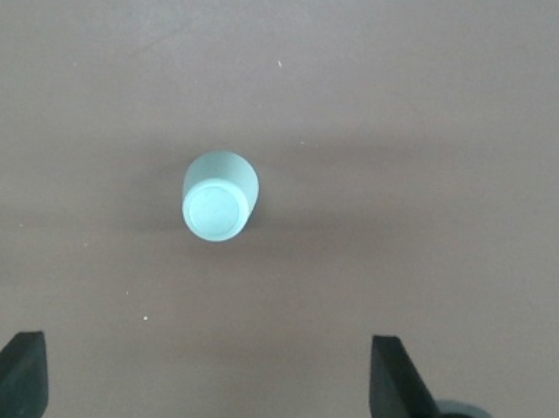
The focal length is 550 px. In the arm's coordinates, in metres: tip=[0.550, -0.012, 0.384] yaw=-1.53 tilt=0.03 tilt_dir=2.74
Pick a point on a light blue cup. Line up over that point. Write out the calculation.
Light blue cup: at (221, 181)
Spot straight below the gripper: (242, 151)
Gap right in the image ≈ -0.015 m
Gap up in the image ≈ -0.011 m
Image right, in the arm's axes = (cos(yaw), sin(yaw)) = (cos(-1.53), sin(-1.53)) = (0.041, -0.999)
Image up, in the arm's axes = (-sin(yaw), cos(yaw)) = (0.999, 0.041)
Move = gap right * image right + gap up * image up = -0.015 * (0.041, -0.999) + (-0.011) * (0.999, 0.041) = (-0.012, 0.015) m
Goal = tip + move = (0.550, -0.012) + (-0.012, 0.015) = (0.538, 0.003) m
Length of the move = sqrt((-0.012)^2 + 0.015^2) = 0.019 m
Lined up already (within 0.02 m)? 0.019 < 0.02, so yes
